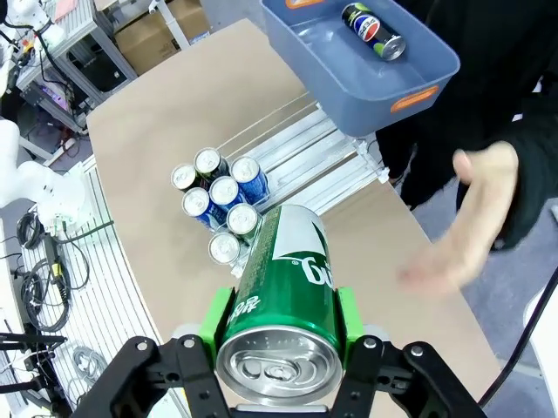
depth offset pixel <509, 319> relative to pixel <362, 222> (centimetres): 66.5
depth offset pixel <101, 241> relative to pixel <222, 129> (centimetres): 11.9
depth offset pixel <69, 51> relative to pixel <202, 131> (centimetres): 90.8
spatial distance pixel <222, 129> to pixel <509, 319> (centimetres): 167.1
distance from pixel <76, 89> to pixel <101, 241> (centimetres): 147.8
depth reading for pixel <76, 89> (centimetres): 165.9
